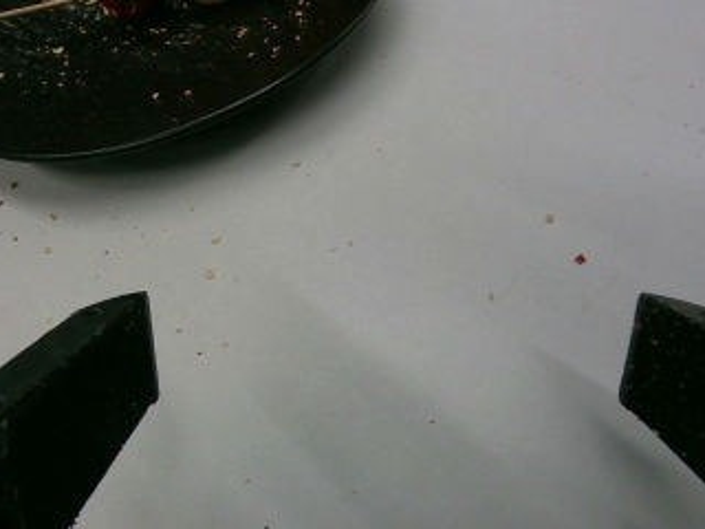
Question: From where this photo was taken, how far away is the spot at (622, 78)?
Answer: 17 centimeters

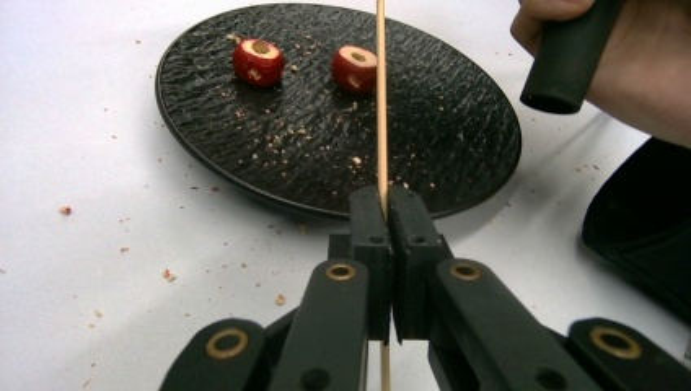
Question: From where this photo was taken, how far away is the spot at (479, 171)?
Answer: 18 centimeters

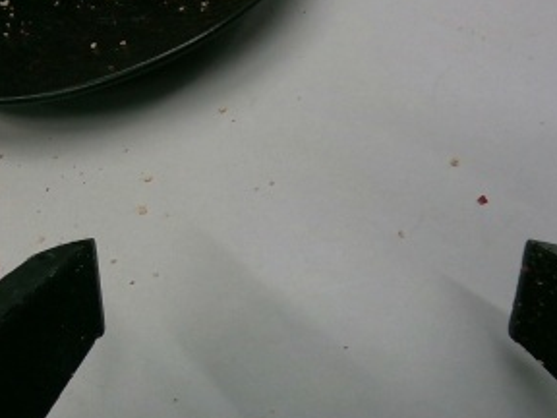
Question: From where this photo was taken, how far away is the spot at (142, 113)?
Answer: 17 centimeters

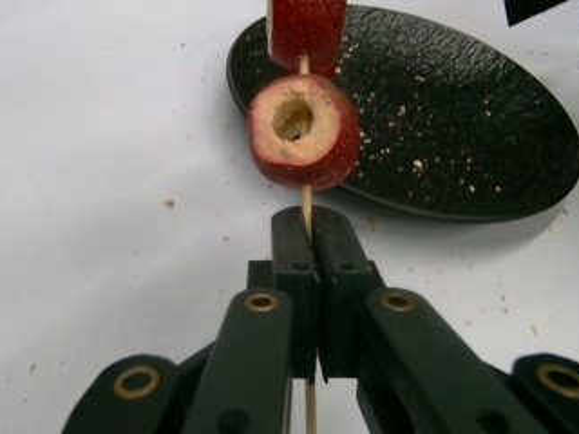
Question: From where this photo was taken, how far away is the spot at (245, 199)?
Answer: 19 centimeters

